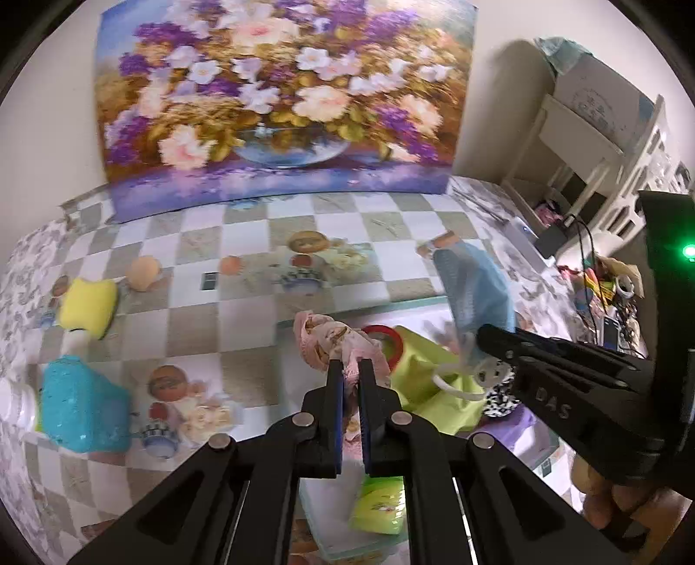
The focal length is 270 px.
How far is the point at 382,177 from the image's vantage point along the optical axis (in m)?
0.40

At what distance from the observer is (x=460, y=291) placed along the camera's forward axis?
0.565ft

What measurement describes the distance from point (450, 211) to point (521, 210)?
0.813 ft

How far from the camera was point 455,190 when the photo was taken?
472 millimetres

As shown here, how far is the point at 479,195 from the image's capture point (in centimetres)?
48.3

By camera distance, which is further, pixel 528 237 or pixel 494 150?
pixel 494 150

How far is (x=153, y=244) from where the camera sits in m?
0.30

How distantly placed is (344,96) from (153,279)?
14.07 inches

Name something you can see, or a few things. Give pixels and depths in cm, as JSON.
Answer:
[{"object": "table", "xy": [243, 226], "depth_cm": 34.0}]

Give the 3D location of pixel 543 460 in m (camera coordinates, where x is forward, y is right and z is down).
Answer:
(0.211, 0.238, 0.196)

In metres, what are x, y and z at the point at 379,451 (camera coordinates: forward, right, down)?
(0.063, 0.009, 0.041)

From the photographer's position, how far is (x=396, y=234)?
37.0 centimetres

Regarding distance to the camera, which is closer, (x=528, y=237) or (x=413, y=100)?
(x=413, y=100)

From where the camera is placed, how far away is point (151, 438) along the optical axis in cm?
18.9

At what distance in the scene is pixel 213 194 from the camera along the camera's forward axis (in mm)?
347

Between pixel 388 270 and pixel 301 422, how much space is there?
0.926 feet

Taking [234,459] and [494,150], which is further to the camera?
[494,150]

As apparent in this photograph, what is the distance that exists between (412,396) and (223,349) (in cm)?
19.5
